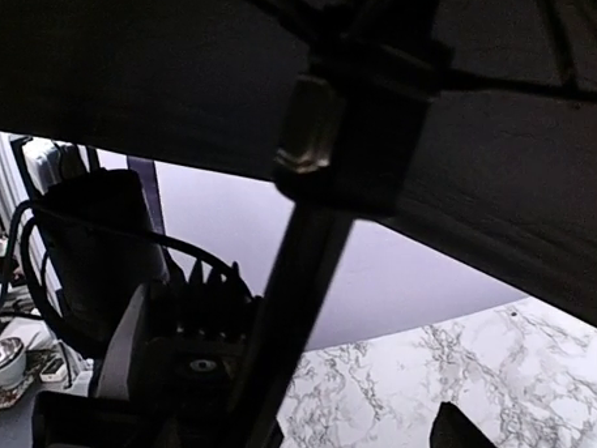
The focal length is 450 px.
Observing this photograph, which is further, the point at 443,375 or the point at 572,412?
the point at 443,375

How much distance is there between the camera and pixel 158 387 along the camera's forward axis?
0.13 metres

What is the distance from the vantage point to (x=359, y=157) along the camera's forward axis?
0.07 meters

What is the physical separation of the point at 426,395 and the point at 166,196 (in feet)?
1.56

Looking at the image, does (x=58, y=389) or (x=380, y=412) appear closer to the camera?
(x=380, y=412)

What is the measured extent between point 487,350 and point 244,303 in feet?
1.92

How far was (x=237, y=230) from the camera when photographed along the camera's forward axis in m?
0.69

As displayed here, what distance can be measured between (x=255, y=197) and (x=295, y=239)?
0.61 m

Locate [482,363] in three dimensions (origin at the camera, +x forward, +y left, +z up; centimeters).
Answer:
(57.9, -25.9, -19.9)

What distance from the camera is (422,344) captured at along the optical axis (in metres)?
0.66

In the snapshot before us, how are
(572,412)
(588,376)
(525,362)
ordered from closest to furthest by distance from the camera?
1. (572,412)
2. (588,376)
3. (525,362)

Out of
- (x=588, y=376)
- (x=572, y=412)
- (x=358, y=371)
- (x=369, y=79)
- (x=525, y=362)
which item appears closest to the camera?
(x=369, y=79)

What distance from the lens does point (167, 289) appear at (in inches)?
4.39

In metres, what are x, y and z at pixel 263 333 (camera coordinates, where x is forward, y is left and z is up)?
(0.079, 0.006, -0.020)

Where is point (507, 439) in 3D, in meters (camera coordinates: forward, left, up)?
(0.442, -0.239, -0.251)

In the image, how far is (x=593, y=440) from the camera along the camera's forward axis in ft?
1.28

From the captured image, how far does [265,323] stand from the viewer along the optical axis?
78 millimetres

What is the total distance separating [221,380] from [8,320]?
1.15 meters

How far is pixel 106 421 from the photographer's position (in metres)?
0.14

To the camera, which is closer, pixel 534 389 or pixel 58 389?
pixel 534 389

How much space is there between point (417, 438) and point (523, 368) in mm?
182

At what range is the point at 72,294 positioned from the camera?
19.5cm
